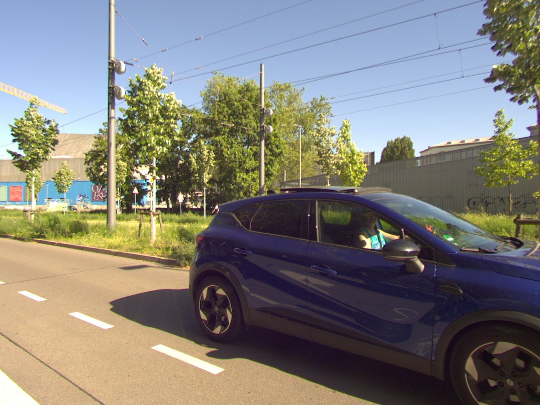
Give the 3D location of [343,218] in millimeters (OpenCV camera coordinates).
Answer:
(618, 133, 3252)

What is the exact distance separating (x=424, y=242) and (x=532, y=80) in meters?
4.45

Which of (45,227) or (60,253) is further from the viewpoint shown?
(45,227)

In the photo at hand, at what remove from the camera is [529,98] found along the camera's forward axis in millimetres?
6418

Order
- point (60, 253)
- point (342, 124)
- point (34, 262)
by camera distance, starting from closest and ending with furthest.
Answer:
point (34, 262), point (60, 253), point (342, 124)

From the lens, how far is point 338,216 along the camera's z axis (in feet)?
10.9

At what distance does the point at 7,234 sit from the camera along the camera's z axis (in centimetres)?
1640

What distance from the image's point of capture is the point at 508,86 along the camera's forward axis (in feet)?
20.7

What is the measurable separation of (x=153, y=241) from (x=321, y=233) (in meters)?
8.53

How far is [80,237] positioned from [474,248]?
13.8 meters

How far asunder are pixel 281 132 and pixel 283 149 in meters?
7.75

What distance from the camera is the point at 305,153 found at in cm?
6038

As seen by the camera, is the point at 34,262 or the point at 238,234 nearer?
the point at 238,234

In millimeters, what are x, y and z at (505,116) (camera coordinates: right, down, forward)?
(16889, -6001, 28120)

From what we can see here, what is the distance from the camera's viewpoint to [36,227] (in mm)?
17397

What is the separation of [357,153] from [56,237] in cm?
2673

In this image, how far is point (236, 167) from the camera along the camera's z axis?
43879 mm

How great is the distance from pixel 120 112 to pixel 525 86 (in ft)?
32.5

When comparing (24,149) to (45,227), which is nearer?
(45,227)

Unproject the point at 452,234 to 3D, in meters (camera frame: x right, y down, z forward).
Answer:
(1.80, 0.30, 3.87)

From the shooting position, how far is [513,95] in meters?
6.39

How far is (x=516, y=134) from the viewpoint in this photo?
92.2ft

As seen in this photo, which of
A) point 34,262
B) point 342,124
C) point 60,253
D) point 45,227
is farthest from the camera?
point 342,124
